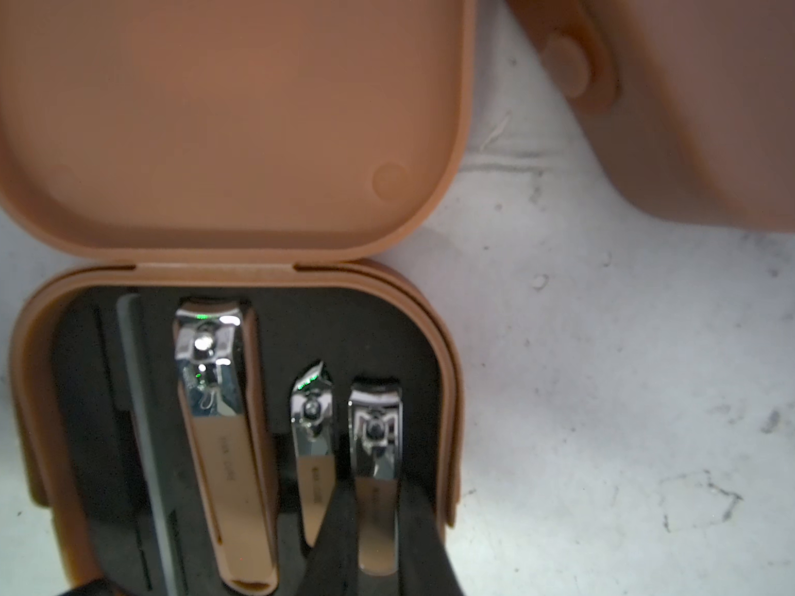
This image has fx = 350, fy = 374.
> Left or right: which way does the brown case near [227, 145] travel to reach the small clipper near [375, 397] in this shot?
right
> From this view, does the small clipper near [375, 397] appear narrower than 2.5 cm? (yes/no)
yes
